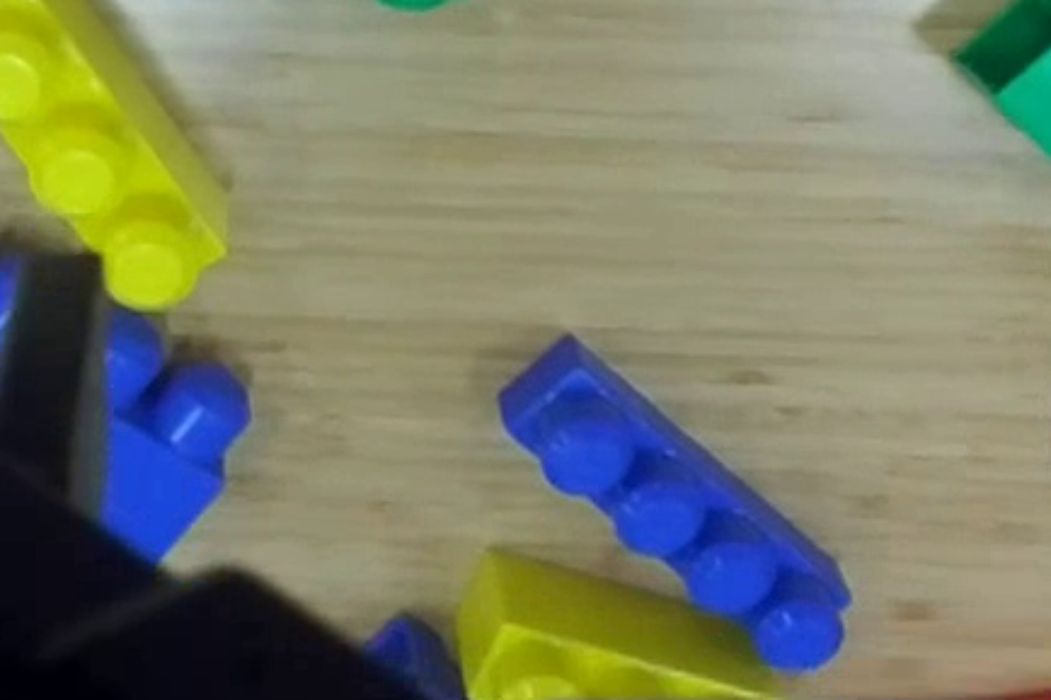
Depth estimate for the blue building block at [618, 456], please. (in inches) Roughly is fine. It's about 20 in away.
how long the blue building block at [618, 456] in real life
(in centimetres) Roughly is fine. I'd say 13 cm.
